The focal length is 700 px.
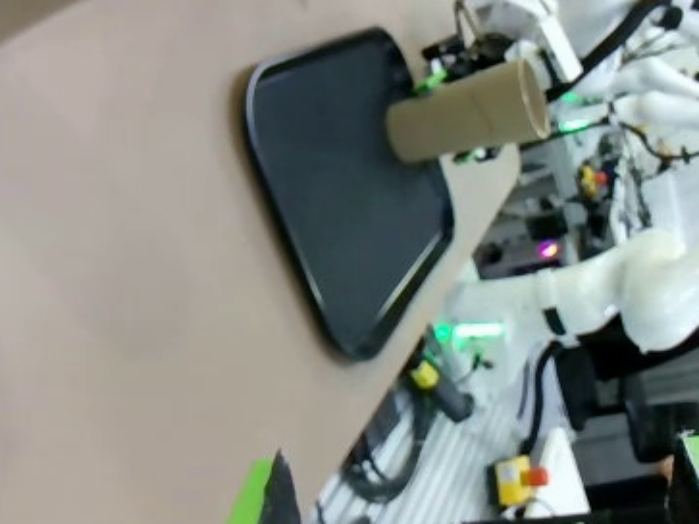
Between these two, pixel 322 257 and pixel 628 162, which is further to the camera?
pixel 628 162

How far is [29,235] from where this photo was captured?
34.7 centimetres

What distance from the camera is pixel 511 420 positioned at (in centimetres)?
132.9

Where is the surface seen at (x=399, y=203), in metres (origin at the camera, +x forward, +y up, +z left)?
(0.738, 0.062, -0.052)

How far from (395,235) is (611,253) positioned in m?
0.497

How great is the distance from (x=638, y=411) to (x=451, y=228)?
2690 mm

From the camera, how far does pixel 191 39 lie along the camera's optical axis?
1.601ft

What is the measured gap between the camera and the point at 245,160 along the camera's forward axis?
0.522 meters

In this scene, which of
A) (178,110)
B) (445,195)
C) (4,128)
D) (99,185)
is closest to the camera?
(4,128)

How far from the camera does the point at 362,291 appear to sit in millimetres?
635

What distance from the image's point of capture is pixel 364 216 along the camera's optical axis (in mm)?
666

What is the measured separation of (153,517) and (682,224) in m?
2.419

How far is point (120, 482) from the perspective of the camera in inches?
14.48

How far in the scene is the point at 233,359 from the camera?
0.474 meters

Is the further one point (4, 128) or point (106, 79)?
point (106, 79)

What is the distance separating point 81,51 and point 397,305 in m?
0.389

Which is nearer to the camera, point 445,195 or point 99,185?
point 99,185

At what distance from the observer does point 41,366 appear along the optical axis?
339 millimetres

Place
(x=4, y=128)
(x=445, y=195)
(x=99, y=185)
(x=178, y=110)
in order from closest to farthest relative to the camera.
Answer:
(x=4, y=128)
(x=99, y=185)
(x=178, y=110)
(x=445, y=195)

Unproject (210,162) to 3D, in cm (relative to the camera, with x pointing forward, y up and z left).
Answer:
(48.8, 6.9, 9.9)

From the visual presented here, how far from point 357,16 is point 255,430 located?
46.7 cm

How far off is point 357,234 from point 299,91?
14.0cm

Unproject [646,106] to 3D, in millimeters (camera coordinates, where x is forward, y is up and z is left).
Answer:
(2407, 574, -1097)
